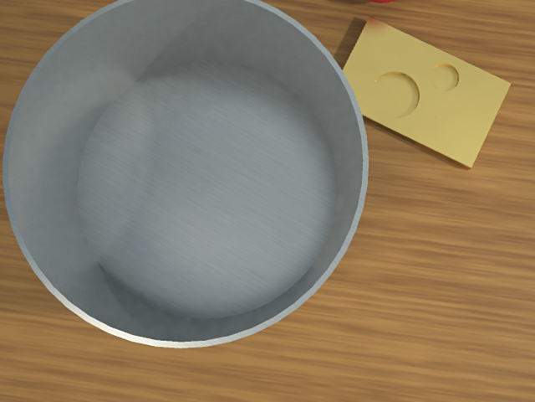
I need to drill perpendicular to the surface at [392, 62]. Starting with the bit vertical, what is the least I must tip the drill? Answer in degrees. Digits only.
0
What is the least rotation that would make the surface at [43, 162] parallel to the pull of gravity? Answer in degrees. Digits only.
1
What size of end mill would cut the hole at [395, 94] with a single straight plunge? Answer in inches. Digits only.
1.5
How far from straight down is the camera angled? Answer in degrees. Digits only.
7
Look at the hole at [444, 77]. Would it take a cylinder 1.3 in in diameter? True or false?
false
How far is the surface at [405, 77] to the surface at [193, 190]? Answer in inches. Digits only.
7.4
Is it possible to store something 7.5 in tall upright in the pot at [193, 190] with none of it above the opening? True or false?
false
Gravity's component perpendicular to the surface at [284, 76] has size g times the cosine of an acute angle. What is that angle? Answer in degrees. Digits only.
88
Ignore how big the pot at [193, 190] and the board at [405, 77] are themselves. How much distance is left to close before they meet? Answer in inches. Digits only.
0.5
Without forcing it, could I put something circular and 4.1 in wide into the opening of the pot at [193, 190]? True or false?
true
